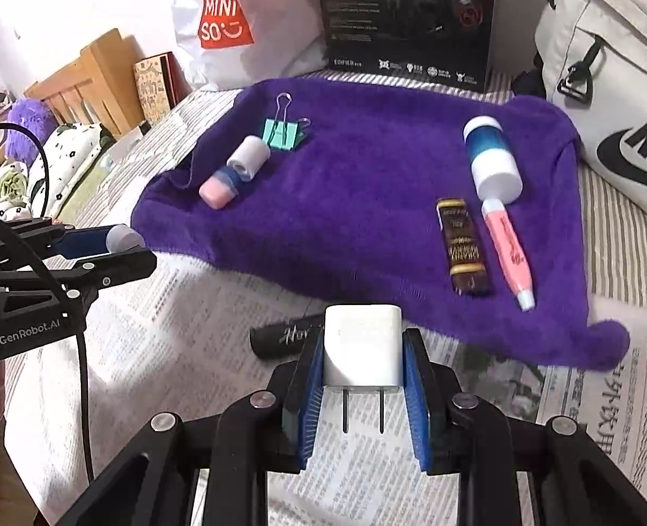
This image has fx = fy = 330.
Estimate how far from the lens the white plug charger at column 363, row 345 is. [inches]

4.1

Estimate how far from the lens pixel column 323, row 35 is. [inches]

14.6

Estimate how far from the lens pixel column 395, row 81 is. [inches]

14.3

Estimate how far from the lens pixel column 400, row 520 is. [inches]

5.2

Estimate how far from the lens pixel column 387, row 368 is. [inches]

3.9

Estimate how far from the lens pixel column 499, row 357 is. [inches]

6.8

